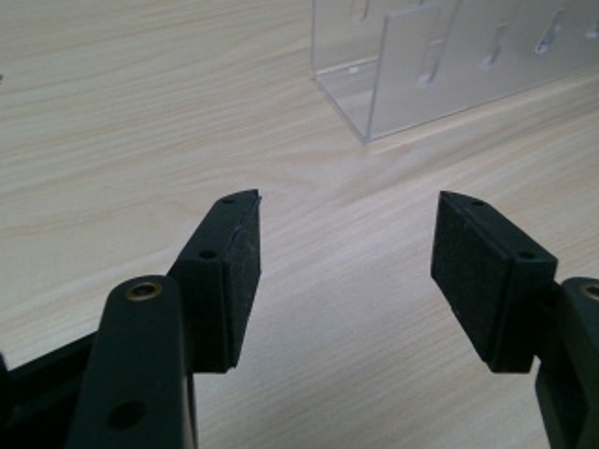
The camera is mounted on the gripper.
Looking at the surface at 139,27 and the surface at 485,118, what sits nearer the lens is the surface at 485,118.
The z-distance from the camera to the surface at 135,150 is 210 mm.
Ranking the surface at 435,47 and the surface at 555,47 by depth, the farther comes out as the surface at 555,47.
